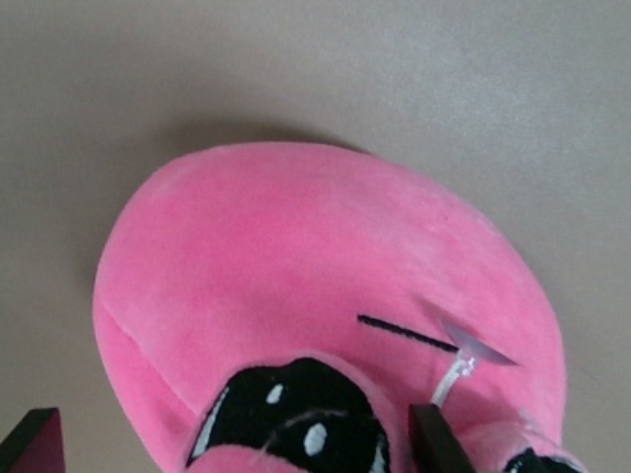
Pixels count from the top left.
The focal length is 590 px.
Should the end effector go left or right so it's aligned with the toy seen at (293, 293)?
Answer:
right
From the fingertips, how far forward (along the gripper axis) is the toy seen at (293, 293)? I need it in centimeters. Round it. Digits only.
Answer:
2
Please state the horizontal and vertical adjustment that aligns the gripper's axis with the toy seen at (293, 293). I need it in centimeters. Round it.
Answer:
2 right and 3 up
